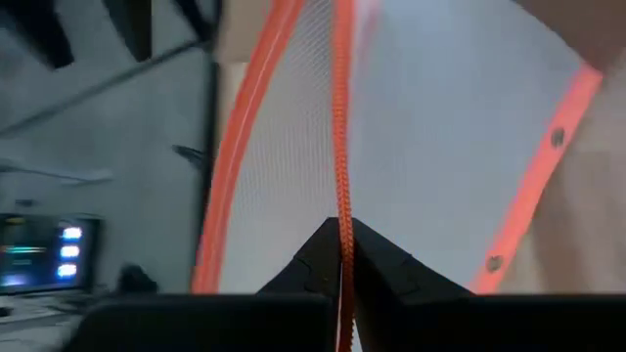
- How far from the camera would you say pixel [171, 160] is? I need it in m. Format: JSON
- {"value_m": 2.02}
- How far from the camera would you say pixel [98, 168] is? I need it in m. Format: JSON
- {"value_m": 2.48}
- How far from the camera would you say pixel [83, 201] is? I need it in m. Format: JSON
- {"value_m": 2.49}
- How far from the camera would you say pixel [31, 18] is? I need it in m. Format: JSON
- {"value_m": 0.14}
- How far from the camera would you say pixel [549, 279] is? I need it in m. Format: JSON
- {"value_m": 0.27}
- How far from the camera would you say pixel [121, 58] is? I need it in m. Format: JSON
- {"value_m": 2.65}
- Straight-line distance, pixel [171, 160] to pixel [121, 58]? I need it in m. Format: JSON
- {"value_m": 1.31}
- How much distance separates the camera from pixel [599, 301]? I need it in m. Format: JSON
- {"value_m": 0.03}
